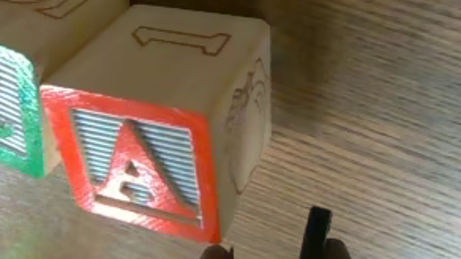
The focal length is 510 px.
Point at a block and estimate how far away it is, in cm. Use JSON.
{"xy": [157, 101], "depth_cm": 7.7}
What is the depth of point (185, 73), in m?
0.083
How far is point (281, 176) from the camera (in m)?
0.119
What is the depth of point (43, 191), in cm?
15.7
